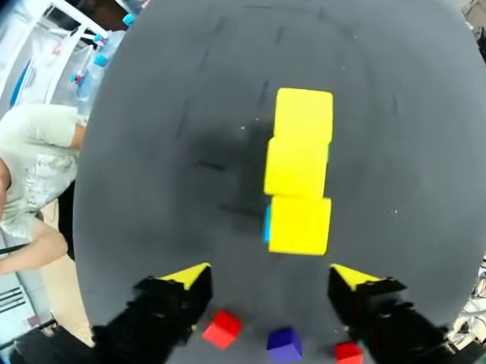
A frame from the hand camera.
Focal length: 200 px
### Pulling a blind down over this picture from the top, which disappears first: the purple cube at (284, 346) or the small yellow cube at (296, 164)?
the small yellow cube

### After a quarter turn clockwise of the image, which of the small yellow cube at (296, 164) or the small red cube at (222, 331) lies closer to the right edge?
the small yellow cube

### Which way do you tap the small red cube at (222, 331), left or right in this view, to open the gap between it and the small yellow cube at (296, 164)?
left

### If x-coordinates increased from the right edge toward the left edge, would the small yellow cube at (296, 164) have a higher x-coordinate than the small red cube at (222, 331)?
no

